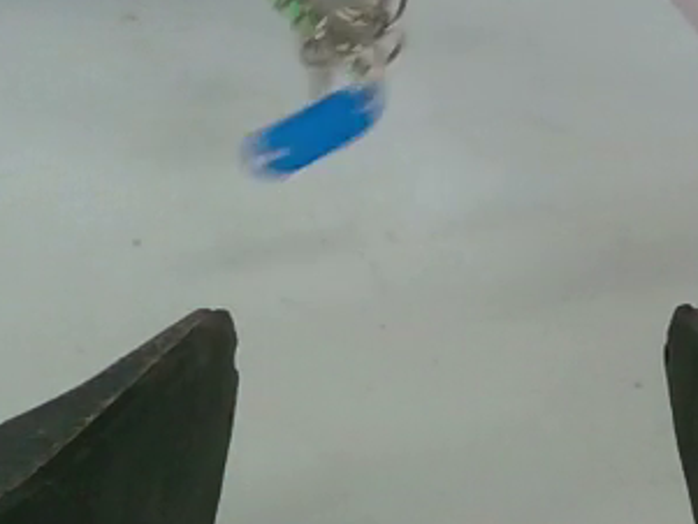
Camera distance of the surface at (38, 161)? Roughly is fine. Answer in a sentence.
Along the camera's viewing axis, the surface at (38, 161) is 516 millimeters out.
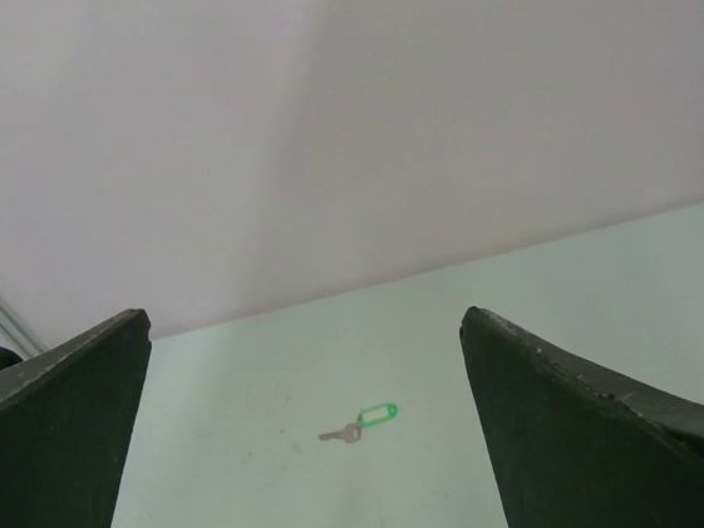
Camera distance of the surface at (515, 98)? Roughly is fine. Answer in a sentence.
Along the camera's viewing axis, the surface at (515, 98) is 648 millimeters out.
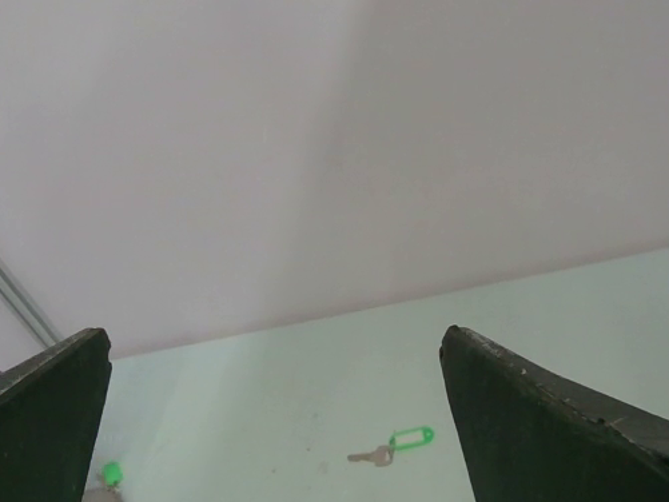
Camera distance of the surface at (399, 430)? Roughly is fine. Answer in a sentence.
Along the camera's viewing axis, the surface at (399, 430) is 634 millimeters out.
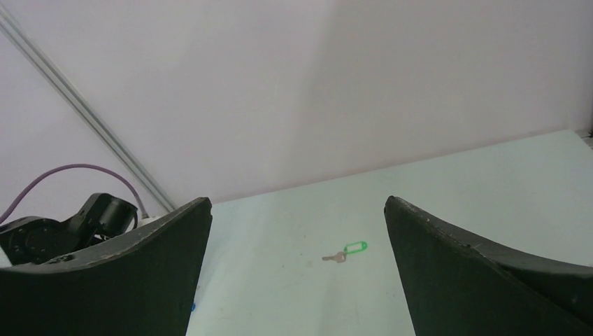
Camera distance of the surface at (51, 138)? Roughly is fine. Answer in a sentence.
Along the camera's viewing axis, the surface at (51, 138) is 785 millimeters out.
